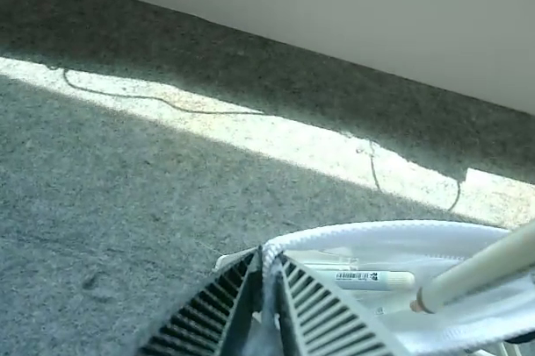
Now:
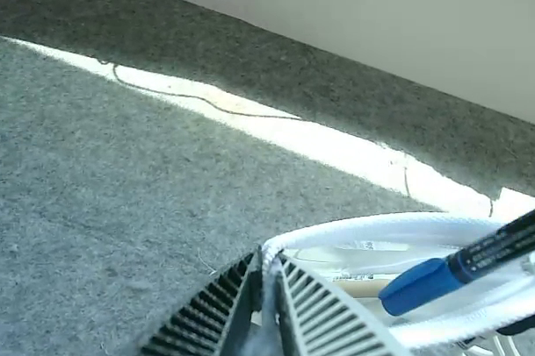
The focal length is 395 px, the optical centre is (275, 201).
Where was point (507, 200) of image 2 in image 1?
[473, 180]
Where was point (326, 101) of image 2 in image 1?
[288, 94]
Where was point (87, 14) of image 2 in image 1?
[33, 19]
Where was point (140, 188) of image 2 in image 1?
[99, 195]
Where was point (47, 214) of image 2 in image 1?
[0, 230]
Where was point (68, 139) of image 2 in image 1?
[19, 150]
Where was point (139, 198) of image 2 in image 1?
[98, 206]
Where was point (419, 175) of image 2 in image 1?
[385, 162]
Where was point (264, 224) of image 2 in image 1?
[231, 222]
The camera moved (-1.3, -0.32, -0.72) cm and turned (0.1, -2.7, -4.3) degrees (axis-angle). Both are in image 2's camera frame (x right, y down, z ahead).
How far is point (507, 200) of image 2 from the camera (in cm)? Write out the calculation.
In image 1: (473, 180)
Lens distortion: small
With the camera's turn undone = (473, 180) rotated by (-0.1, 2.7, 4.3) degrees = (498, 196)
Disparity in x = 498 - 507 = -9 px, too small to triangulate
Depth ~ 41.7 cm
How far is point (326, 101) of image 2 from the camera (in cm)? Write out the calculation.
In image 1: (288, 94)
Lens distortion: small
With the camera's turn undone = (288, 94) rotated by (-0.1, 2.7, 4.3) degrees = (315, 96)
Disparity in x = 315 - 326 = -11 px
Pixels from centre = 315 - 275 = 40 px
Depth = (focal length * move right - pixels from centre * move ahead) / disparity = (395 * (-1.3) - 40 * (-0.72)) / (-11) = (-513.5 - (-28.8)) / (-11) = -484.7 / (-11) = 44.1 cm
